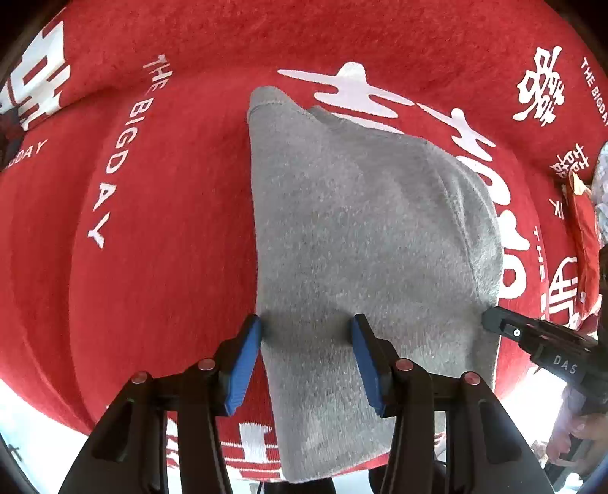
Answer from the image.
Seen from the camera, which is farther off, the spot at pixel (296,407) or the spot at pixel (418,269)?
(A) the spot at pixel (418,269)
(B) the spot at pixel (296,407)
Answer:
A
Tell me: the spot at pixel (472,260) or the spot at pixel (479,150), which is nearer the camera?
(A) the spot at pixel (479,150)
(B) the spot at pixel (472,260)
Answer:
B
What is the depth value of the spot at pixel (389,209)?
(A) 10.8 cm
(B) 23.7 cm
(C) 16.0 cm
(D) 35.0 cm
Answer:
C
